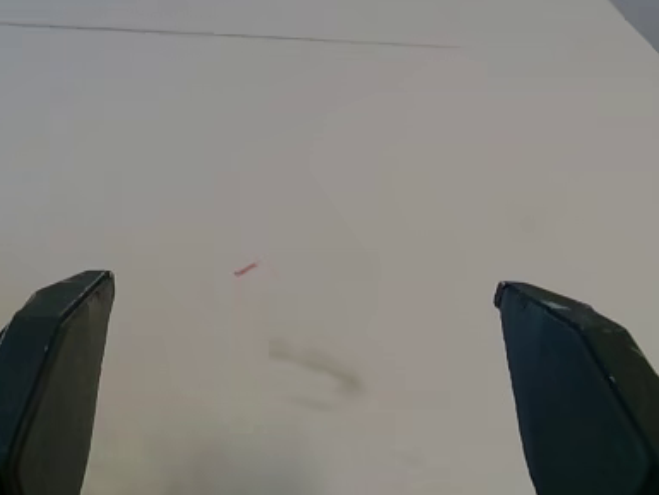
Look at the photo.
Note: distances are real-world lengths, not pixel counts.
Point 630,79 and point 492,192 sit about 14 centimetres from each other.
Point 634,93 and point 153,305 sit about 27 centimetres from each other.
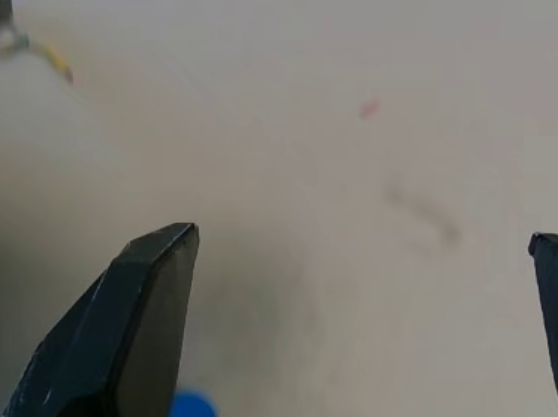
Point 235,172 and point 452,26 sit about 12 centimetres from each other.
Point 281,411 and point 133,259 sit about 10 centimetres from each other.
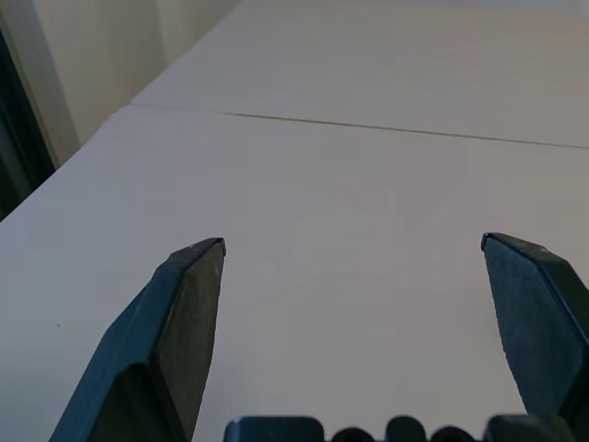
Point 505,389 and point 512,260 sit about 14 centimetres from each other.
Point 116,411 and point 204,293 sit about 4 centimetres from each other.
